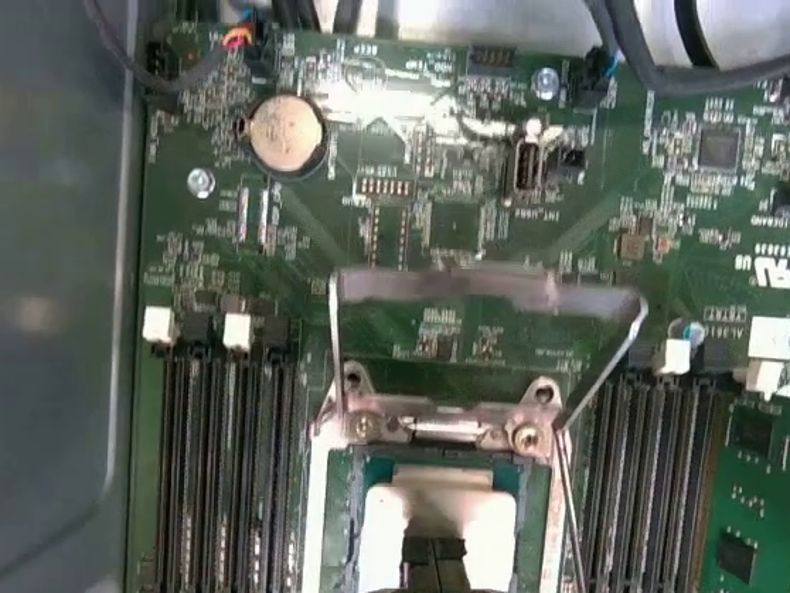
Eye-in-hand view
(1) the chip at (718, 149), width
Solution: The chip at (718, 149): about 11 millimetres.
